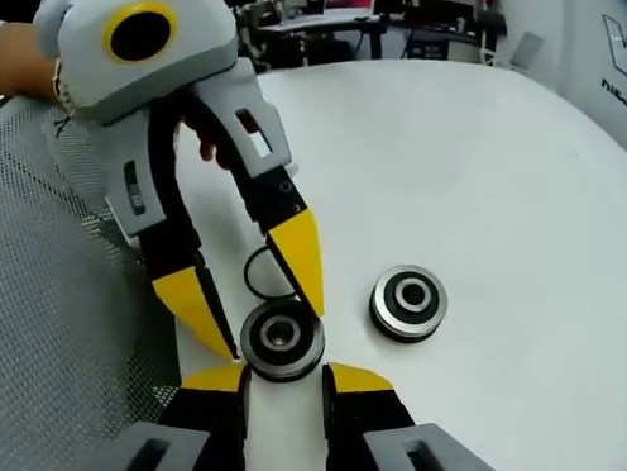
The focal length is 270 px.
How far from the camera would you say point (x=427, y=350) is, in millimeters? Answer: 129
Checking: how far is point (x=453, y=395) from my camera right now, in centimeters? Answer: 10.9
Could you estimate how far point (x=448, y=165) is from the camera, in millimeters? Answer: 235
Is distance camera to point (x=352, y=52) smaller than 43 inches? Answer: no
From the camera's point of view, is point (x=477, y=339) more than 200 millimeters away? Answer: no
